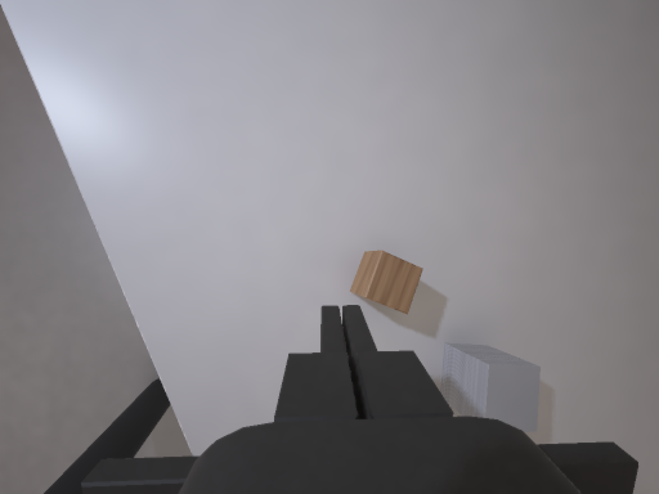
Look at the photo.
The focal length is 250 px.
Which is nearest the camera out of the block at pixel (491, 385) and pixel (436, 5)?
the block at pixel (491, 385)
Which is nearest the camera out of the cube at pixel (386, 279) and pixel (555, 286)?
the cube at pixel (386, 279)
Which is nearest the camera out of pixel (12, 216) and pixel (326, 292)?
pixel (326, 292)
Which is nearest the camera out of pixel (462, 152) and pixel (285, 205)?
pixel (285, 205)
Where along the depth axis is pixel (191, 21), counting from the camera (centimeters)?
Roughly 22.3 centimetres from the viewpoint.
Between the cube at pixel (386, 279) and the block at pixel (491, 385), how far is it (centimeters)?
Close to 12.7 centimetres.
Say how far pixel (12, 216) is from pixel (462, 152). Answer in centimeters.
Looks like 117.0 centimetres.
